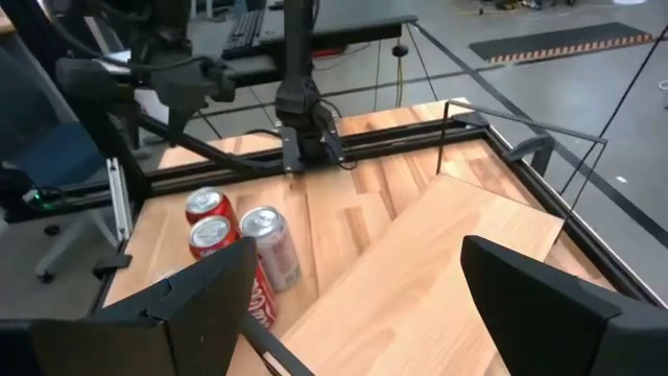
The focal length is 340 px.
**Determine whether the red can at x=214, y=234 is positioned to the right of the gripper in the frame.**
No

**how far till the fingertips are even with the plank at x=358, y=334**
216 mm

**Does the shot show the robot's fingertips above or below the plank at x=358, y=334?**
Above

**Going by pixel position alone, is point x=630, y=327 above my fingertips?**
No

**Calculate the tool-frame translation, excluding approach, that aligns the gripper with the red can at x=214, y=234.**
Left 162 mm and down 151 mm

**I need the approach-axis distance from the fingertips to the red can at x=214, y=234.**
292 mm

